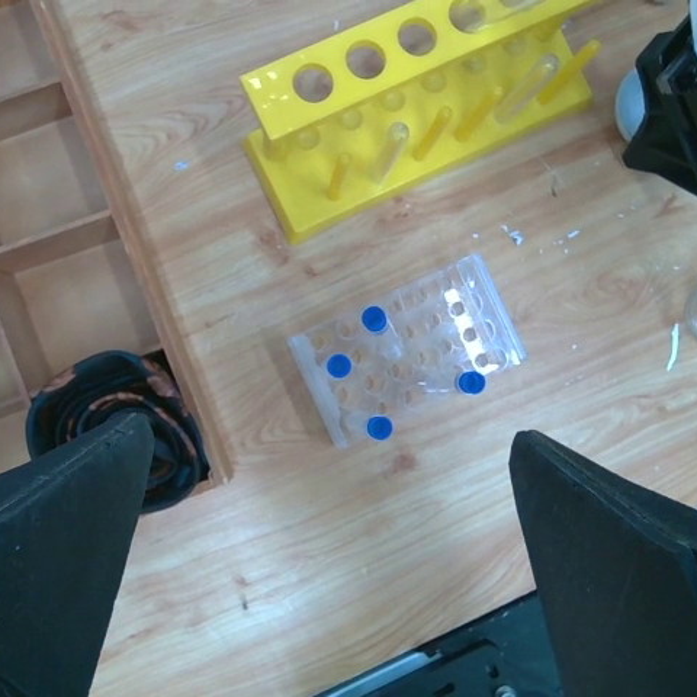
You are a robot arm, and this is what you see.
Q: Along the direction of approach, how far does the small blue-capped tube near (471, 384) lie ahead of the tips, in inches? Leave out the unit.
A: 5.0
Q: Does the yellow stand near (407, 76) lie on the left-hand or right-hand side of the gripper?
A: right
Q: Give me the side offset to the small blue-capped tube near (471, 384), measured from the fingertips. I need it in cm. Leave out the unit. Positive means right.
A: +7.5
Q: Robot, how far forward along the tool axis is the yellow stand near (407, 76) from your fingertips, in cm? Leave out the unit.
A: 25.2
